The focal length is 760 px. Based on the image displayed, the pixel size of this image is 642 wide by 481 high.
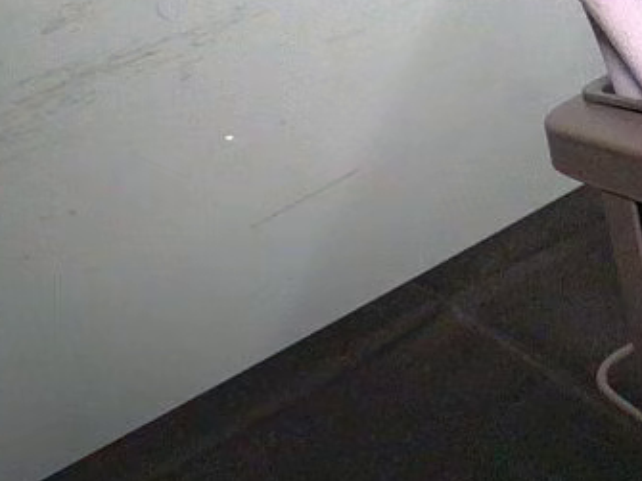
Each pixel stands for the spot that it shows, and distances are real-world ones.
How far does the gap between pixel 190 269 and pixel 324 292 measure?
0.149 m

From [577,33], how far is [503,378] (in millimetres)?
566

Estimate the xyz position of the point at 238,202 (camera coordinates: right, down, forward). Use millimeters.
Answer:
(-79, -37, 716)

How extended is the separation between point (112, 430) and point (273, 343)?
7.22 inches

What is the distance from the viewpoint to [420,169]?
790mm

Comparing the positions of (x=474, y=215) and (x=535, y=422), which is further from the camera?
(x=474, y=215)

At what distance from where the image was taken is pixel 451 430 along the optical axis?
1.131ft

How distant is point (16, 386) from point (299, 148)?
1.141 ft

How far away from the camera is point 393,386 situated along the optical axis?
1.242ft

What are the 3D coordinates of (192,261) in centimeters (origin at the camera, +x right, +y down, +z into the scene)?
(-12.4, 2.0, 71.6)

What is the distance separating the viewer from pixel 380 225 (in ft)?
2.596

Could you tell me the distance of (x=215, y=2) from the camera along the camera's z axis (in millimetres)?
650

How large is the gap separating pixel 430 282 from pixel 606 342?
0.104m

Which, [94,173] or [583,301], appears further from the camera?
[94,173]

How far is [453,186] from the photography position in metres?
0.813

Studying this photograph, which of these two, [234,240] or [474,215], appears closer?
[234,240]

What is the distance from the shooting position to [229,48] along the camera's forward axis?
667 millimetres

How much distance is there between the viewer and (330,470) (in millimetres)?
346

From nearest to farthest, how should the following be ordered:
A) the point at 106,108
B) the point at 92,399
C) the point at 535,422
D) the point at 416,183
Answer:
the point at 535,422 < the point at 106,108 < the point at 92,399 < the point at 416,183

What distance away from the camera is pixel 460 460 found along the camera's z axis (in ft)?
1.081

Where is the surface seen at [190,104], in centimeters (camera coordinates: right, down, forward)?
(-11.7, -12.2, 66.8)

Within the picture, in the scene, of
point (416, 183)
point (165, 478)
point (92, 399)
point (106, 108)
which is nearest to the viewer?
point (165, 478)

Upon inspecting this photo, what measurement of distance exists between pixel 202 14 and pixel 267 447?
1.362 feet
